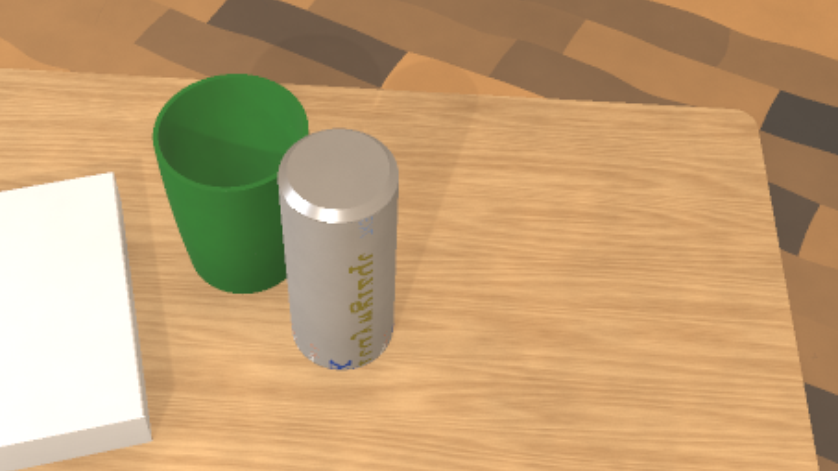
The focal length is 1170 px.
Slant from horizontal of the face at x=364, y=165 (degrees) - 0 deg
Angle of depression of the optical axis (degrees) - 54 deg
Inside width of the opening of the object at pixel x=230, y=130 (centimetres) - 7.1 centimeters
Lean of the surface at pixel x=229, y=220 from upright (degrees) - 2 deg
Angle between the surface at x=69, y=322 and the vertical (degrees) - 90 deg
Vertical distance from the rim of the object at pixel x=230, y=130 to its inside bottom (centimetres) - 9.6 centimeters
